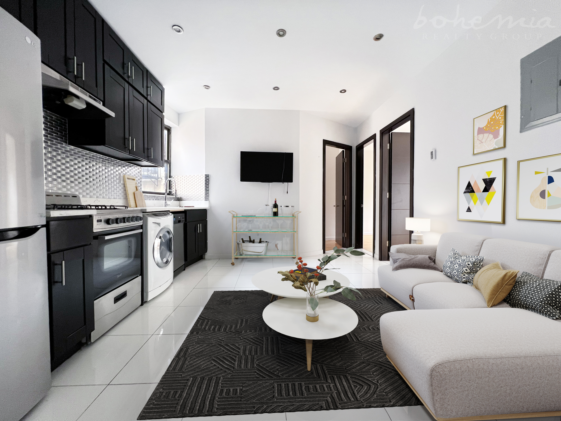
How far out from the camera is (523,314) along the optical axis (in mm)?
1398

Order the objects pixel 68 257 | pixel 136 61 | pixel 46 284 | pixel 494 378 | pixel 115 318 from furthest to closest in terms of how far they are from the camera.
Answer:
pixel 136 61
pixel 115 318
pixel 68 257
pixel 46 284
pixel 494 378

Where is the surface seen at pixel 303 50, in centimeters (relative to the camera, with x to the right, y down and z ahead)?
(27, -188, 277)

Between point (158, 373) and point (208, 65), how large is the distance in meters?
3.33

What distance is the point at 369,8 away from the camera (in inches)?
85.1

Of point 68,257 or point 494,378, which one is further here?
point 68,257

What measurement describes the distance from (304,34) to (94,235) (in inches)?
108

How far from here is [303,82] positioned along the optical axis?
350cm

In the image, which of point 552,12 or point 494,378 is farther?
point 552,12

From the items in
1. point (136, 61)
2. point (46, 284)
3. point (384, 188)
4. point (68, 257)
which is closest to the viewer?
point (46, 284)

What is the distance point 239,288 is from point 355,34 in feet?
10.4

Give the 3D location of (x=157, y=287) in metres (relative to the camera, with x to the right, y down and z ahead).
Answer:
(-1.39, 0.87, 2.67)

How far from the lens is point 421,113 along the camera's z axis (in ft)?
10.4

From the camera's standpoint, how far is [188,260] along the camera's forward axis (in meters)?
3.78

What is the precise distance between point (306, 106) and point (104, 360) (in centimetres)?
444

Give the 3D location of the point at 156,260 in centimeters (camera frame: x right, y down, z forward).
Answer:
(-139, 56, 265)

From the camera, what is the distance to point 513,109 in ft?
6.58

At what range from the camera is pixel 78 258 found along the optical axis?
1.57 meters

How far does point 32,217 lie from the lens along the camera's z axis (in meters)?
1.16

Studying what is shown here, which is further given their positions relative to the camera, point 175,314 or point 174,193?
point 174,193

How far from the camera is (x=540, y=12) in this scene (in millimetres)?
1778

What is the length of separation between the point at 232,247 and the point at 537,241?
365 cm

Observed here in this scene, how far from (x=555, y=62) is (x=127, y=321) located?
3.98 m
